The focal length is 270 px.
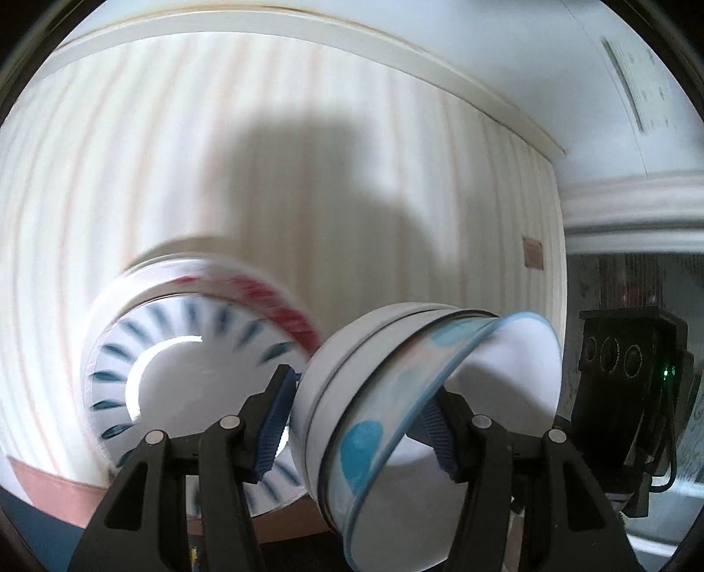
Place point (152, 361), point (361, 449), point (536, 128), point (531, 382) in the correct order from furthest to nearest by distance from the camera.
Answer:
1. point (536, 128)
2. point (152, 361)
3. point (531, 382)
4. point (361, 449)

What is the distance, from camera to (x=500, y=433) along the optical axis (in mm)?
69

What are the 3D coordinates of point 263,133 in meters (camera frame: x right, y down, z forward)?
(-0.075, -0.138, 0.186)

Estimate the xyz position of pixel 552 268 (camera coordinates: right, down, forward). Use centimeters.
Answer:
(36.5, -5.6, 39.9)

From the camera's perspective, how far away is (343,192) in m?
0.220

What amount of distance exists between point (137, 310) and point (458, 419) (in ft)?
0.560

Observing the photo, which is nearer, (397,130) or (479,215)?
(397,130)

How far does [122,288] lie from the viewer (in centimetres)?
11.4

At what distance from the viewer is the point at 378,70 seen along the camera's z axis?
0.229m

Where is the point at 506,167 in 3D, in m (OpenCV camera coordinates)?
(0.231, -0.198, 0.329)

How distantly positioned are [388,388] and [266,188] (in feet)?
0.590

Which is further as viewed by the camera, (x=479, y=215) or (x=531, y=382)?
(x=479, y=215)

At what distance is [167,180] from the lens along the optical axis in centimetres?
15.6

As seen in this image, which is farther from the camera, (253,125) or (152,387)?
(253,125)

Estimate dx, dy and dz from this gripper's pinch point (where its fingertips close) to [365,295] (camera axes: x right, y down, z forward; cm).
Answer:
(1.0, -3.8, 10.3)

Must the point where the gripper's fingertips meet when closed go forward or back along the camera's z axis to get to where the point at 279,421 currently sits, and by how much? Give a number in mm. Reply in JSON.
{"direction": "back", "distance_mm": 39}

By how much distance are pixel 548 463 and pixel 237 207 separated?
8.95 inches

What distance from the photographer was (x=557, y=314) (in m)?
0.416

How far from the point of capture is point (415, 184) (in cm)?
25.3

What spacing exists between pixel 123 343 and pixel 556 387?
0.802 ft

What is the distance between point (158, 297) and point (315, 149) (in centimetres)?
17.0

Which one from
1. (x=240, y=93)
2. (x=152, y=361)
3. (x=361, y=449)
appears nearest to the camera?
(x=361, y=449)

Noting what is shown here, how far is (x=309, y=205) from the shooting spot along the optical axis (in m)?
0.208

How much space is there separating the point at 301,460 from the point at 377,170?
0.235 m

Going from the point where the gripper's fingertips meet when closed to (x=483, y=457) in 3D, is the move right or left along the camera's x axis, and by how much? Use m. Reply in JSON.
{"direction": "right", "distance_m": 0.036}

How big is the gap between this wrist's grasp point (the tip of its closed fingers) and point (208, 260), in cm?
10.2

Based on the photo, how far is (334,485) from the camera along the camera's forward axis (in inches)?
2.66
